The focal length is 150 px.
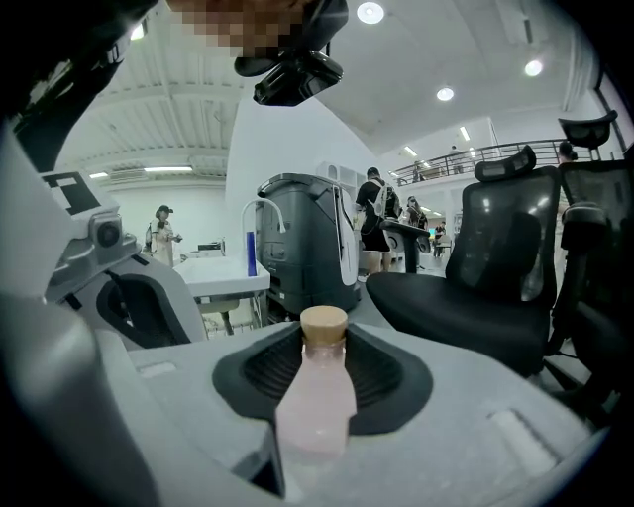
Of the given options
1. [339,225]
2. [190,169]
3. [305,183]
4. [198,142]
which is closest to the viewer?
[305,183]

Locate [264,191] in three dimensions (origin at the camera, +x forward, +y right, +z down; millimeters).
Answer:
(1118, -425, -485)

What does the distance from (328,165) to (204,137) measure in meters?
2.573

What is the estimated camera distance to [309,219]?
92.9 centimetres

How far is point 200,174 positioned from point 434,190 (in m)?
7.279

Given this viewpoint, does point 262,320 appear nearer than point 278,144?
Yes

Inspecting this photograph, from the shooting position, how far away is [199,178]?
3.314 meters

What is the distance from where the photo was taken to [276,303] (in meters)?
1.066

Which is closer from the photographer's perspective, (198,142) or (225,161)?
(198,142)

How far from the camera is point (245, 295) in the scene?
0.534 m

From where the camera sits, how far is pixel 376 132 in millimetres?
5175

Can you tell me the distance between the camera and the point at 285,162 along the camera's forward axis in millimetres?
2056

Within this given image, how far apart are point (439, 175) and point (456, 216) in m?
1.617

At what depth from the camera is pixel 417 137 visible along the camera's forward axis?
4.673 m

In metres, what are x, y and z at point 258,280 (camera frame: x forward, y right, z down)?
(0.542, -0.228, 0.110)

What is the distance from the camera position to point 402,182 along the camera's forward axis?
5.408 metres

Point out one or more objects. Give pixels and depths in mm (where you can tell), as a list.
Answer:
- dark grey machine (307, 244): 926 mm
- pale pink bottle (318, 396)
- white table (223, 273): 576 mm

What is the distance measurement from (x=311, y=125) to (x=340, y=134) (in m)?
0.687
